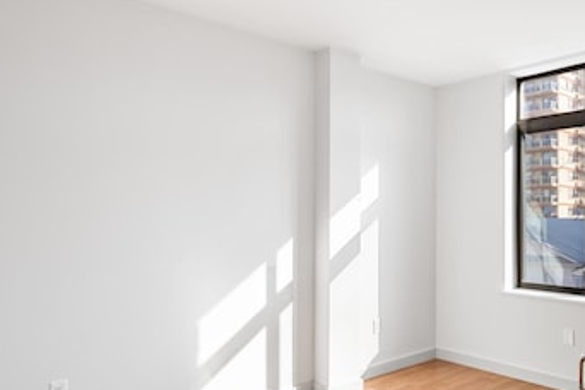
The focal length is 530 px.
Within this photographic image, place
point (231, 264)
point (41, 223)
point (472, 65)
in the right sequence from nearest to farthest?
point (41, 223) → point (231, 264) → point (472, 65)

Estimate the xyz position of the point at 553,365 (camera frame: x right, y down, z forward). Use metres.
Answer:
(2.11, 1.38, 3.92)

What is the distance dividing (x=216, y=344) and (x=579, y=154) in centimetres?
319

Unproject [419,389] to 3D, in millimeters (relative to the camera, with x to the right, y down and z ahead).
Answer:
(1034, 1573, 4061)

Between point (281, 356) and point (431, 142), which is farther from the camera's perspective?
point (431, 142)

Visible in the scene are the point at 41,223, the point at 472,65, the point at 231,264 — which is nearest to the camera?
the point at 41,223

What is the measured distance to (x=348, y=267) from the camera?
13.4ft

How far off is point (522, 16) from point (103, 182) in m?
2.73

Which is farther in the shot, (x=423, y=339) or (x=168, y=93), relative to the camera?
(x=423, y=339)

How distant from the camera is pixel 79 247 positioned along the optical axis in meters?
3.09

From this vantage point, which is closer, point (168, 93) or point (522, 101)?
point (168, 93)

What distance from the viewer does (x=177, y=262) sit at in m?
3.43

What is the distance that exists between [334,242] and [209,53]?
1.58 m

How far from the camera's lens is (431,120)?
504 cm

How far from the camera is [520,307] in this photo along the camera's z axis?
419 centimetres

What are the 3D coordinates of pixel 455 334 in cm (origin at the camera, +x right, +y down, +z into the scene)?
(156, 133, 477)

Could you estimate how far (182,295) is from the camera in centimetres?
343

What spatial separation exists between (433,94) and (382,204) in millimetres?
1284

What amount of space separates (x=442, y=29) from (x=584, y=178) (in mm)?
1731

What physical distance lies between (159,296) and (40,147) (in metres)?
1.05

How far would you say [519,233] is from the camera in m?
4.46

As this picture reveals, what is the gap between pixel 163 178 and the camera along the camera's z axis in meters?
3.40

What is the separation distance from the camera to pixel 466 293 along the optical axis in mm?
4686
